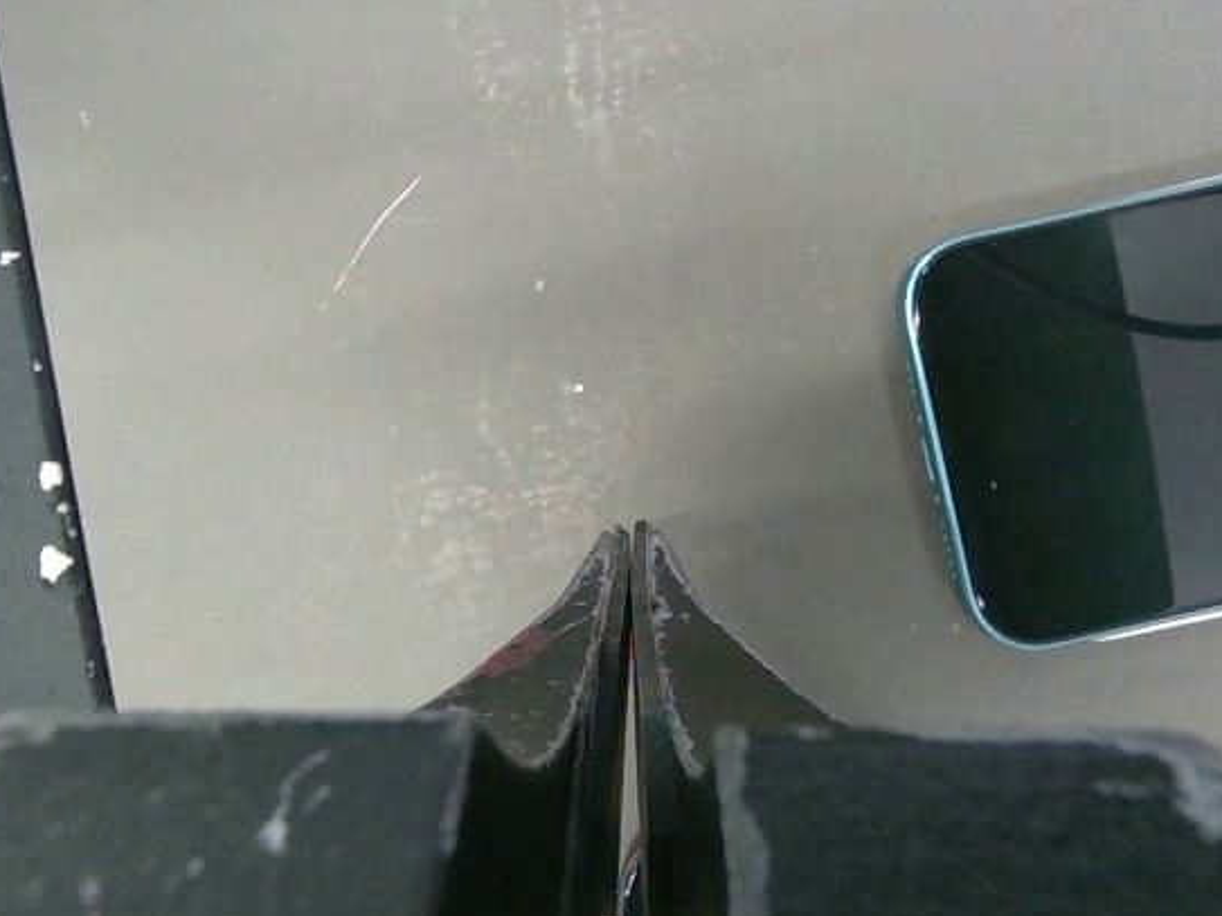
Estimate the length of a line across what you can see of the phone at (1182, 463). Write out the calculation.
Real size ≈ 7.7 cm
Endpoints: (1129, 198), (1213, 615)
Size in pixels = √((1213 - 1129)² + (615 - 198)²) = 425 px
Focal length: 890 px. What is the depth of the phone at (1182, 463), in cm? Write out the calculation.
Distance from the camera = focal length · real size / size in pixels = 890 · 7.7 / 425 = 16.1 cm
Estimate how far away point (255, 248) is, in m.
0.174
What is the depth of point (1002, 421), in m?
0.158
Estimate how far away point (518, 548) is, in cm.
17.0
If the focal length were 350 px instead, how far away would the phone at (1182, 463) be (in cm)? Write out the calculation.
Distance from the camera = focal length · real size / size in pixels = 350 · 7.7 / 425 = 6.3 cm
